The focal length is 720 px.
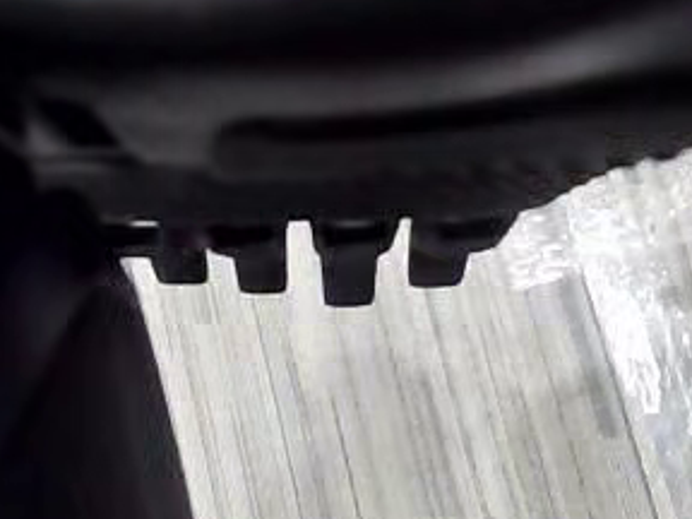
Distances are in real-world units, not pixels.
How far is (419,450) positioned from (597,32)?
0.635 m

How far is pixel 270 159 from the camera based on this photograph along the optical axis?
6.2 cm

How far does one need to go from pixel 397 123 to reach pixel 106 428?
33 millimetres

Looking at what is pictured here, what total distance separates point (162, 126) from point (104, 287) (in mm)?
15

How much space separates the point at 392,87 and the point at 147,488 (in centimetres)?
4.0

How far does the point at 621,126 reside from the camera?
0.062 meters

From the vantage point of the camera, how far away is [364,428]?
67.3 centimetres

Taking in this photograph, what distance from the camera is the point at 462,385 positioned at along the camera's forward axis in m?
0.657

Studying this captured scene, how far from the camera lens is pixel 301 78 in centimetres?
5.0

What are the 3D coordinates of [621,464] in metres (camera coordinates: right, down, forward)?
(0.219, 0.167, 0.611)

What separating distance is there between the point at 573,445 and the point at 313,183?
1.993 feet

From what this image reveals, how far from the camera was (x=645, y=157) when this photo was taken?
0.071 meters

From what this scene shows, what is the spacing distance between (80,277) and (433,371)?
627mm

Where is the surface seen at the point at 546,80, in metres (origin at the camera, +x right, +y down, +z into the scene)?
(0.014, -0.012, 0.054)

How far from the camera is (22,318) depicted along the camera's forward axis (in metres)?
0.047

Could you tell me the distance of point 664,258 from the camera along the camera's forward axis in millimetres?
623

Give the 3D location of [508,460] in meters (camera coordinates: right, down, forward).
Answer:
(0.137, 0.173, 0.636)

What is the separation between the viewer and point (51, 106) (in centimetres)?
4.9
